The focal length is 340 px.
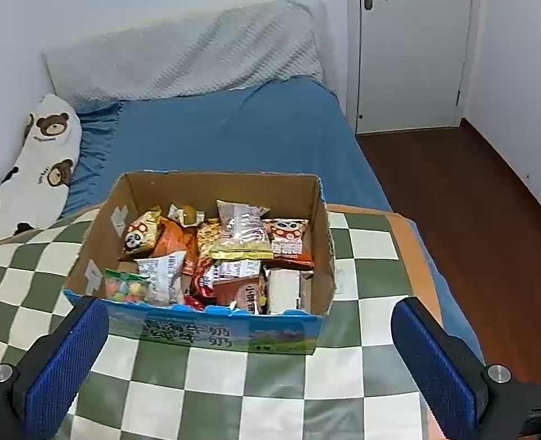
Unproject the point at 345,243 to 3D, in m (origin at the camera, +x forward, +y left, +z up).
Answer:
(0.584, -0.129, -0.041)

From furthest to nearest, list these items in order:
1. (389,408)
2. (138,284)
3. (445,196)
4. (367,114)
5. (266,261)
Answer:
(367,114), (445,196), (266,261), (138,284), (389,408)

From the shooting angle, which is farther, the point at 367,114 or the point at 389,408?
the point at 367,114

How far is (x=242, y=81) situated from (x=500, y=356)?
183.8cm

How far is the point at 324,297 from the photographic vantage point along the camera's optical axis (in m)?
0.430

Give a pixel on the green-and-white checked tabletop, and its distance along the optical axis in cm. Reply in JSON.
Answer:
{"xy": [251, 414], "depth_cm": 40.2}

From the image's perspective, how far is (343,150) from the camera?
4.294ft

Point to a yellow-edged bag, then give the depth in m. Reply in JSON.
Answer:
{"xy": [243, 237], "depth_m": 0.511}

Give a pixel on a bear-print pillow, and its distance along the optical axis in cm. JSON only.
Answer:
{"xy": [39, 162], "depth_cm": 125.8}

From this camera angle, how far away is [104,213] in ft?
1.661

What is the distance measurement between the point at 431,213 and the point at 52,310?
5.681 feet

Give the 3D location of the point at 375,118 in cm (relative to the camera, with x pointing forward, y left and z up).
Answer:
(215.2, -70.8, 66.5)

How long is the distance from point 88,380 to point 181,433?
0.522 ft

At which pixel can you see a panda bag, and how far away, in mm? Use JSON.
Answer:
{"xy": [140, 237], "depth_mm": 530}

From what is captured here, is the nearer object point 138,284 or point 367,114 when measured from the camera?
point 138,284

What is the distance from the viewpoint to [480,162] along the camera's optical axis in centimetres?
196.5

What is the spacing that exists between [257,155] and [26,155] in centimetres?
105.7

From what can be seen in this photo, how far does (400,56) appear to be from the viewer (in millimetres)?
1843

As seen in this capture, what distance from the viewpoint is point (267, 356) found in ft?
1.483

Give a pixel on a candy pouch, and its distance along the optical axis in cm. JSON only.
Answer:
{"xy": [126, 285], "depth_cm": 46.1}

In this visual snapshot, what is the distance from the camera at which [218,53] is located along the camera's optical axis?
5.421 ft

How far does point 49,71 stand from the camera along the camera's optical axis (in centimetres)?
155.9

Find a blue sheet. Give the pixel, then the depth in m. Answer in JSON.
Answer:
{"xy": [229, 128], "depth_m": 1.471}
